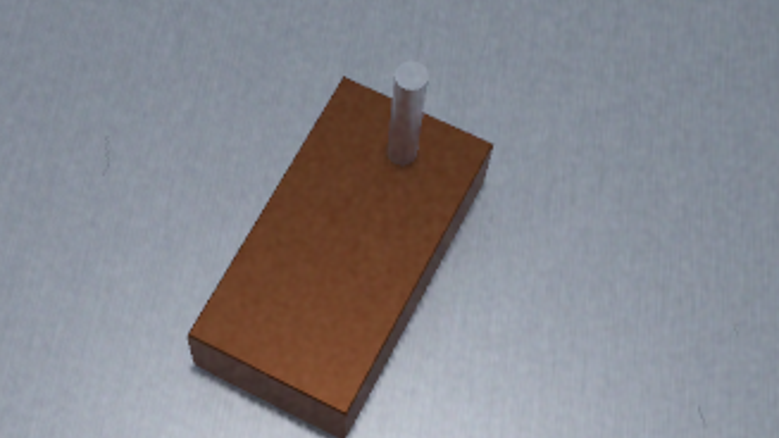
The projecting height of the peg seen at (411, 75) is 3.0 centimeters.
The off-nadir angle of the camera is 26 deg.
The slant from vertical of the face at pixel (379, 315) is 89 deg.
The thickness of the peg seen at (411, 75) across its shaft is 0.6 centimeters.
